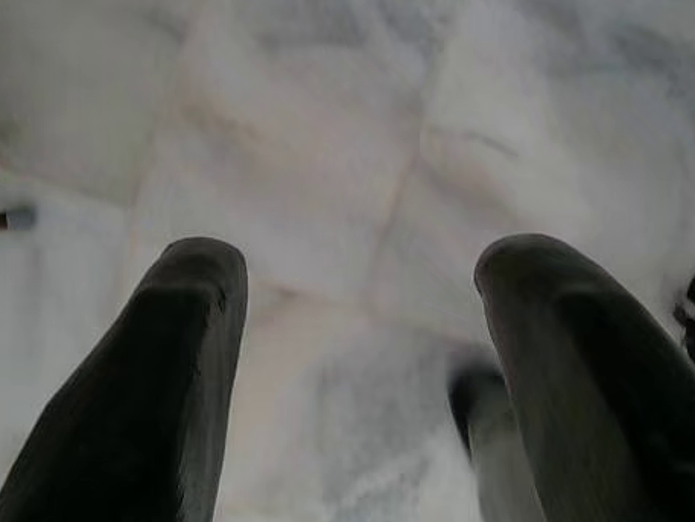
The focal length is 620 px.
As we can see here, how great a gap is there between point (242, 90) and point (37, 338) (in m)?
0.364

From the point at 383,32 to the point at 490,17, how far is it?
0.359ft

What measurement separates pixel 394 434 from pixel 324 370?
98mm

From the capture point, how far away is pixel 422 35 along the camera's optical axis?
2.078 feet

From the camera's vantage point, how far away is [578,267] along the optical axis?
0.086 metres

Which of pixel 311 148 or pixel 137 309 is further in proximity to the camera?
pixel 311 148

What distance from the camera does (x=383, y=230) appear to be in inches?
25.52

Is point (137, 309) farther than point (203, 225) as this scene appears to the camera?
No

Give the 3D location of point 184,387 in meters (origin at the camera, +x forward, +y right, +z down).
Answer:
(0.066, -0.017, 0.013)

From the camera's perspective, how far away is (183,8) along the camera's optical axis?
0.656 m

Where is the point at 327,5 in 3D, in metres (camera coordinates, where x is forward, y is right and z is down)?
(0.641, -0.021, -0.270)

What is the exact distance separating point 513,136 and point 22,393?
0.612 m

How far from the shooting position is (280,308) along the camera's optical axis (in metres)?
0.663

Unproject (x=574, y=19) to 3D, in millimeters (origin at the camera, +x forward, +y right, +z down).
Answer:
(619, 229, -244)

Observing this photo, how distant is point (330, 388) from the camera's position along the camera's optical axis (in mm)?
662

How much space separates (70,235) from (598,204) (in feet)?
1.857

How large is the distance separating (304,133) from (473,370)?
0.995 ft

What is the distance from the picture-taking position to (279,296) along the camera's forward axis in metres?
0.663

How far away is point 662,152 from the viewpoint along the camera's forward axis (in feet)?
2.040

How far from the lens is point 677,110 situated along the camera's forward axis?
61.8cm
